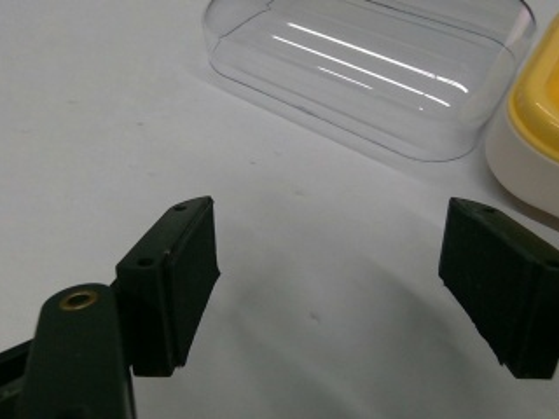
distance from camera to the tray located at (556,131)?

9.9 centimeters

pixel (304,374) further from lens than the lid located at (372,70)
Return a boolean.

False

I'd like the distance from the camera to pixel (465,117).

15.2 centimeters

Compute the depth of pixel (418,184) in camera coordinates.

13.4 centimeters

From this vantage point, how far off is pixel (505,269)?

7.2 centimeters

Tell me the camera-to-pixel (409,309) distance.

10.9 centimeters

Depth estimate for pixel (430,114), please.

15.4 centimeters

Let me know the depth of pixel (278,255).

12.1 centimeters

